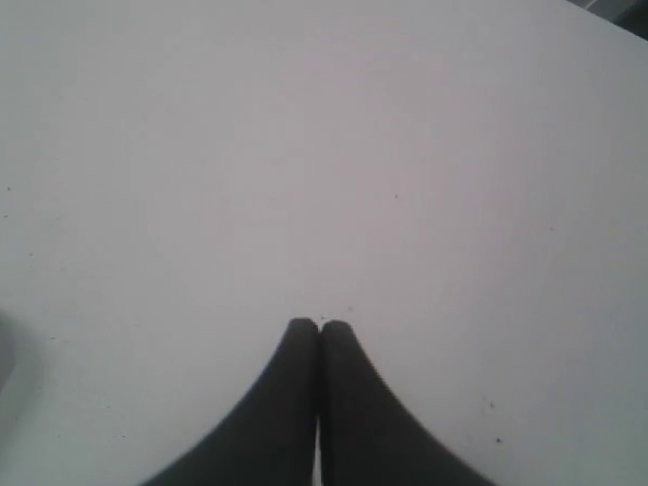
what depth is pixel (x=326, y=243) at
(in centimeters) Close to 33.6 cm.
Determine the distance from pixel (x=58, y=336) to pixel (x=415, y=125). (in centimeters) About 25.9 cm apart.
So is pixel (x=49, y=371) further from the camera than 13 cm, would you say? Yes
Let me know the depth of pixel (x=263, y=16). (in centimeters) Roughly 37.3 cm.
